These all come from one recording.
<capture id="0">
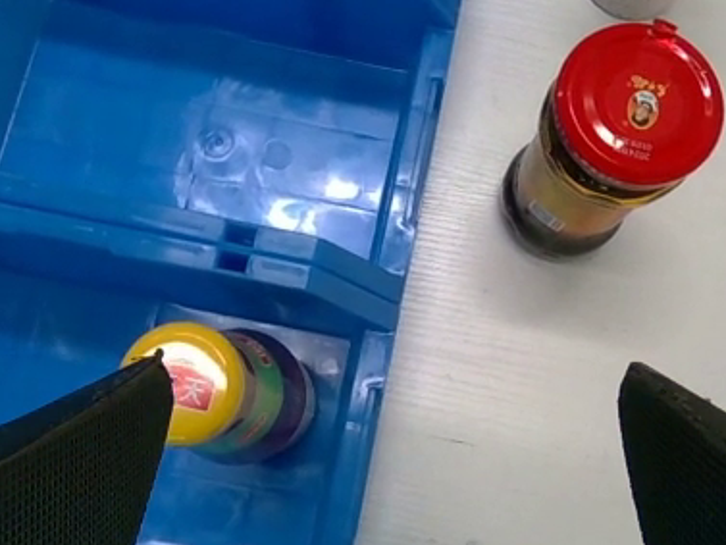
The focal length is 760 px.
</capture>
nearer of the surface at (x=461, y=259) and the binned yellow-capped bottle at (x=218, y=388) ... binned yellow-capped bottle at (x=218, y=388)
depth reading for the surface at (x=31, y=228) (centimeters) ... 29.9
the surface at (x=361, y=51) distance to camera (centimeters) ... 41.5
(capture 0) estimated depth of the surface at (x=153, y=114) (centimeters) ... 42.3
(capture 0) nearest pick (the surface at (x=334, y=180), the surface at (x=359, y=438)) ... surface at (x=359, y=438)
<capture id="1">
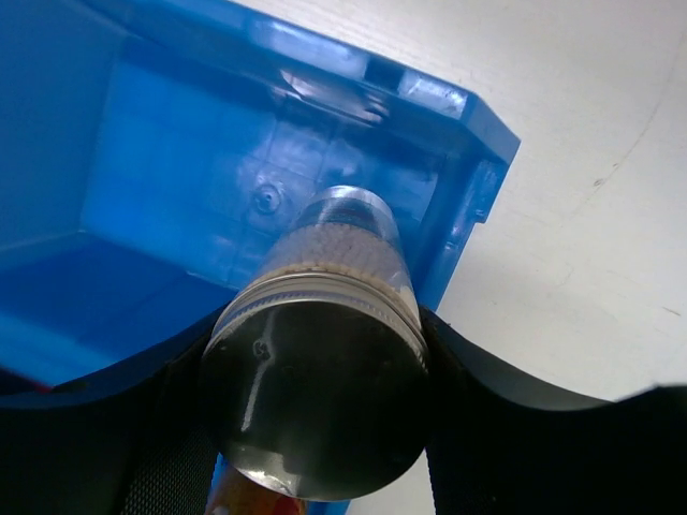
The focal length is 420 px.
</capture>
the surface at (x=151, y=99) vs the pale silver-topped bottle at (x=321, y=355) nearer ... pale silver-topped bottle at (x=321, y=355)
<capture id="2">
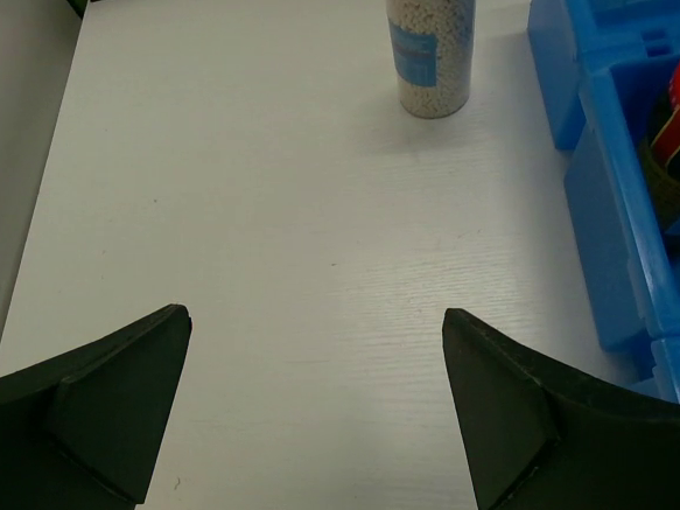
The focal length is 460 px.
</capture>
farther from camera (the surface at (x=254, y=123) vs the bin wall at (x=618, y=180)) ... surface at (x=254, y=123)
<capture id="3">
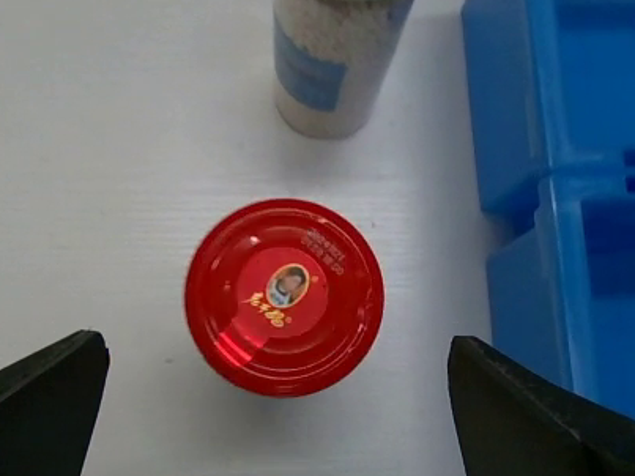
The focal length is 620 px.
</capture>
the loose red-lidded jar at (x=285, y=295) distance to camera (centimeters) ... 20.0
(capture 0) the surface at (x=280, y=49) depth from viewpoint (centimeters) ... 43.0
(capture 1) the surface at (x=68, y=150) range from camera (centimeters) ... 23.3
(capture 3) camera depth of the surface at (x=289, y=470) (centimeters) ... 31.6
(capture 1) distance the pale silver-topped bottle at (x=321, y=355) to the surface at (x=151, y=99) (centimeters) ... 23.5
